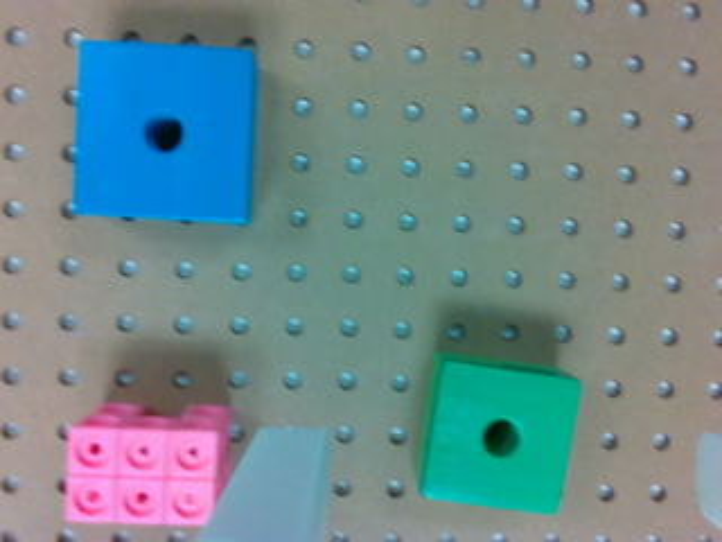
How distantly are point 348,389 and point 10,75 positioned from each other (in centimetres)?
20.6

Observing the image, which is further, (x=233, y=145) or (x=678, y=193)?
(x=678, y=193)

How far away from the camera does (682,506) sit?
13.25 inches

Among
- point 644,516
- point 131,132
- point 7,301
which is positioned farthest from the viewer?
point 644,516

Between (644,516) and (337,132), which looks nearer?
(337,132)

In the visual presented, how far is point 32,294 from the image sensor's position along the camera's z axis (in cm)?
31.3

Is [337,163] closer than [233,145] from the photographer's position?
No

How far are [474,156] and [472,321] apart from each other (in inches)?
3.01

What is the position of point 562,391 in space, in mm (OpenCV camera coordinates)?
(85, 52, 296)

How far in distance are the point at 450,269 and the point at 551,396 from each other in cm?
7.2

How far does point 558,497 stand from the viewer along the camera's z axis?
30.0cm

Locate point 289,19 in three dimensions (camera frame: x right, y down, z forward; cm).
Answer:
(-3.3, -11.2, 31.1)

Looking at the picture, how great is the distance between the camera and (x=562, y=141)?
0.321 meters

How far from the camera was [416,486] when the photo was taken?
328 millimetres

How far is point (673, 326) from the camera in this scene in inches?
13.00

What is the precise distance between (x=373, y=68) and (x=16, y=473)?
0.245 metres

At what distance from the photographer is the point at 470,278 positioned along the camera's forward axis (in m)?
0.323

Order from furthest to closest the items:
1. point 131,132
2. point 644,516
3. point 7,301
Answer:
point 644,516
point 7,301
point 131,132

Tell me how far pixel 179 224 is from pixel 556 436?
0.625ft

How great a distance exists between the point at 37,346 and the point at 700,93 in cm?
32.5

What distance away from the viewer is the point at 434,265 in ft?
1.055

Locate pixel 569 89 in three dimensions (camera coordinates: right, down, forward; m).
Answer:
(0.095, -0.083, 0.320)

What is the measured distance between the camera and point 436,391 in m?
0.302
